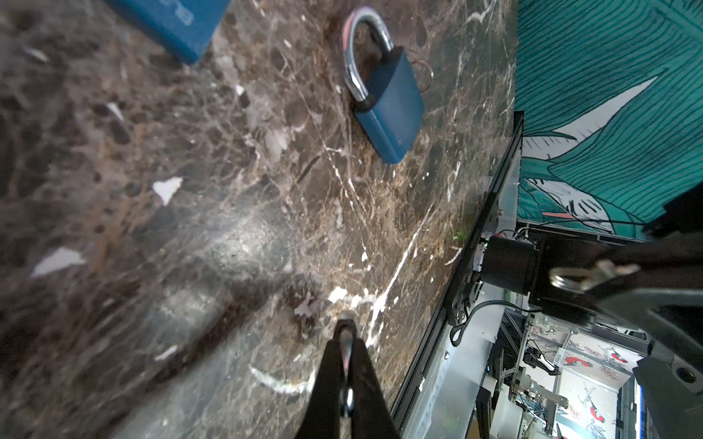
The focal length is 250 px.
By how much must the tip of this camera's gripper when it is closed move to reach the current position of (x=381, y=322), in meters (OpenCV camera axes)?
(0.029, 0.028, 0.095)

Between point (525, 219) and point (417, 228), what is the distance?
58.7cm

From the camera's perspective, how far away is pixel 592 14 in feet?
1.155

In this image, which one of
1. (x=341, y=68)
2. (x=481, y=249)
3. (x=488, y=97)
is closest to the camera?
(x=341, y=68)

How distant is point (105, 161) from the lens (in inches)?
2.50

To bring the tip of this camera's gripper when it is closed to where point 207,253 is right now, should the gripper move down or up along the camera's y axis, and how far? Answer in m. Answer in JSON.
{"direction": "up", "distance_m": 0.037}

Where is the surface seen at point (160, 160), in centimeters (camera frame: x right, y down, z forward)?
(-5.4, -1.4, 7.2)

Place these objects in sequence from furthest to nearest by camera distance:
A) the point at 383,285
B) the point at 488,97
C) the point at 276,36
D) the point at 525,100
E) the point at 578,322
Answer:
the point at 525,100 > the point at 488,97 > the point at 578,322 > the point at 383,285 > the point at 276,36

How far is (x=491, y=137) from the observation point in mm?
341

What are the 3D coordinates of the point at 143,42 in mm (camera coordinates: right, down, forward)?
(-53, -42, 65)

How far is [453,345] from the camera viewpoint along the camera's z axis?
335 mm

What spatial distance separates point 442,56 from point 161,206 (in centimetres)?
21.1

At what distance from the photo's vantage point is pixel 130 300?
72mm

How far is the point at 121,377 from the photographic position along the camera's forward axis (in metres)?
0.073

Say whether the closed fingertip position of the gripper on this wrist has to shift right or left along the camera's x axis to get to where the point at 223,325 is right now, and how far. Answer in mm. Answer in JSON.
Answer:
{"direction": "left", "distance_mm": 45}

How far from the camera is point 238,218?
0.092m

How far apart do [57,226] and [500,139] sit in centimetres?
46.3

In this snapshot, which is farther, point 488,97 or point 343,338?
point 488,97

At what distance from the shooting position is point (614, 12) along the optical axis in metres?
0.340

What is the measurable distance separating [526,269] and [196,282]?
0.340 metres

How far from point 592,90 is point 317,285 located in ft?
1.799

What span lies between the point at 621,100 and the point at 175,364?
2.041ft

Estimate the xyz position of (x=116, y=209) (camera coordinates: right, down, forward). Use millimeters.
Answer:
(-61, 0, 67)

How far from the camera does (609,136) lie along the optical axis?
428mm

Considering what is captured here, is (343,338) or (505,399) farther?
(505,399)

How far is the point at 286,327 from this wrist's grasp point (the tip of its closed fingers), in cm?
3.6

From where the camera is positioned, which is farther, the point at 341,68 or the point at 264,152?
the point at 341,68
